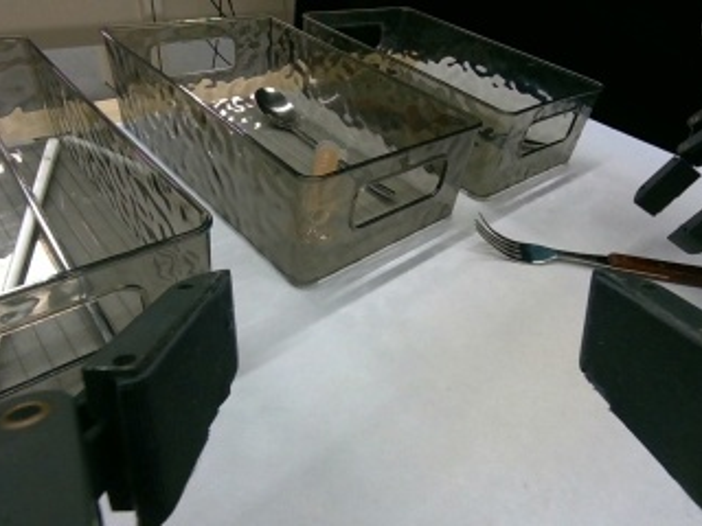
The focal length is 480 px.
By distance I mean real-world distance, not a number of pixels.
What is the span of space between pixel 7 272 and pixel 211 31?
0.895 feet

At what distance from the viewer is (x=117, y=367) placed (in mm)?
65

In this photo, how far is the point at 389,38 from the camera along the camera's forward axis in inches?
22.33

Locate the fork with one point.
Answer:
[610, 261]

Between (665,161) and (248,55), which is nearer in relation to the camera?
(248,55)

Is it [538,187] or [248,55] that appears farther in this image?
[248,55]

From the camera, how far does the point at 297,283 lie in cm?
28.6

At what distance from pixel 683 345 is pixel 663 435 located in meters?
0.02

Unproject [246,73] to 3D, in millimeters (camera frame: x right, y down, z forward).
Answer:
(-102, -186, 472)

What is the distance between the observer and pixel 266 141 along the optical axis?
420mm

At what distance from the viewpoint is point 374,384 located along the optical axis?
0.788 ft

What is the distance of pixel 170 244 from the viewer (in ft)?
0.63

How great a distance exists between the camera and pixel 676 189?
1.073ft

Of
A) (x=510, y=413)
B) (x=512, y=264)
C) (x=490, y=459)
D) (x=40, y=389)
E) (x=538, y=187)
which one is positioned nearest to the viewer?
(x=40, y=389)

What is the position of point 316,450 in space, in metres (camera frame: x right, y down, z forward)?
(-0.015, 0.083, 0.210)

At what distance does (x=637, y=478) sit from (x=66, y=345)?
0.912ft

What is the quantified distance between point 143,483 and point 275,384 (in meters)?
0.17

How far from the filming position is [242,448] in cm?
20.8
